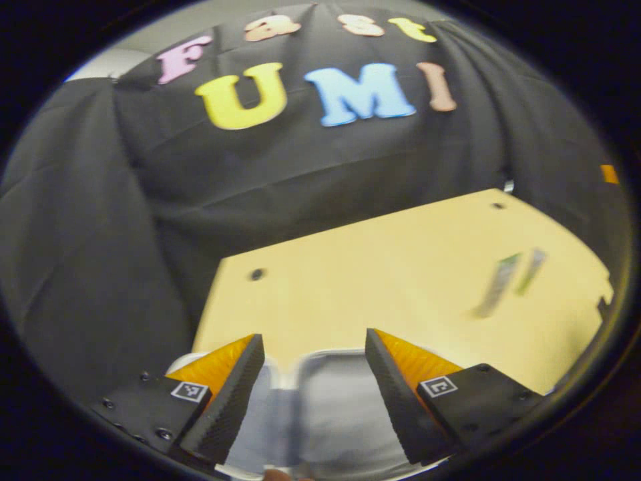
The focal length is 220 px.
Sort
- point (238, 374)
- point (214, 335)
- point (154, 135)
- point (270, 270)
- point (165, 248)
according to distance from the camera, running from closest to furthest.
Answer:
point (238, 374)
point (214, 335)
point (270, 270)
point (154, 135)
point (165, 248)

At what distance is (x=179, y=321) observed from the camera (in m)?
0.808

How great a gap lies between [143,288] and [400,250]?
1017mm

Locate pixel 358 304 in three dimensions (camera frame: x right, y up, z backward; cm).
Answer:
(7.8, -14.6, -40.2)

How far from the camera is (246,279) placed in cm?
55.0

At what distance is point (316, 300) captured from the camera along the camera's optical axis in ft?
1.423

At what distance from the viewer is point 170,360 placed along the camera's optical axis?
2.006 feet

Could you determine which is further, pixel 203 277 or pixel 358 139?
pixel 203 277

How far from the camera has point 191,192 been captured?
32.67 inches

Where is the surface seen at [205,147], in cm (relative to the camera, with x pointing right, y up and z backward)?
(-49.9, 46.5, -74.6)

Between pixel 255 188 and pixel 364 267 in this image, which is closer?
pixel 364 267

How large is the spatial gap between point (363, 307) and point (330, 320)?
0.231 ft

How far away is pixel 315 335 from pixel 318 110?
2.881 ft

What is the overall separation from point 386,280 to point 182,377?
434mm

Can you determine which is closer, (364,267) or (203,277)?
(364,267)

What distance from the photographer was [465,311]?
317mm

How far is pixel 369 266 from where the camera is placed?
1.625 ft

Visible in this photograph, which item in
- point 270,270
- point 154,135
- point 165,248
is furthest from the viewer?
point 165,248

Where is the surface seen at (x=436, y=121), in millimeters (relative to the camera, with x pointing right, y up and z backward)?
(548, 628, -725)

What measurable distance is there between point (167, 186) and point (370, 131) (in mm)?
978

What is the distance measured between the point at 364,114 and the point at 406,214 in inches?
19.96

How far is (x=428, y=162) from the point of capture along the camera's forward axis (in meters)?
0.824

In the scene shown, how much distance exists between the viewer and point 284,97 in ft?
2.209
